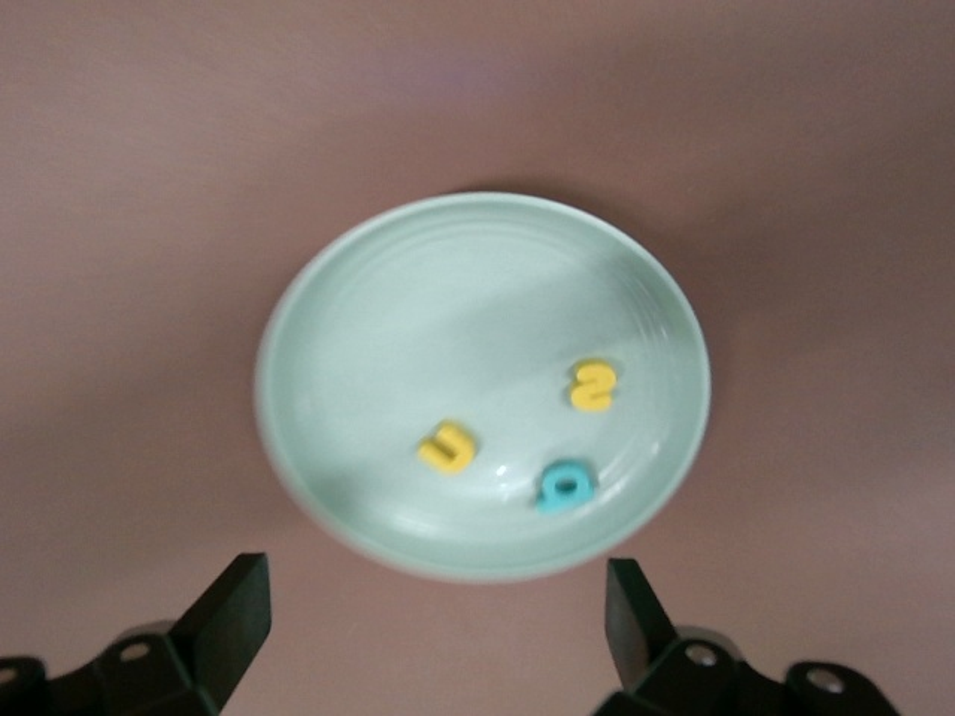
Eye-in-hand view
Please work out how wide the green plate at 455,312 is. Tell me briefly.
Around 19.6 centimetres, I'd say.
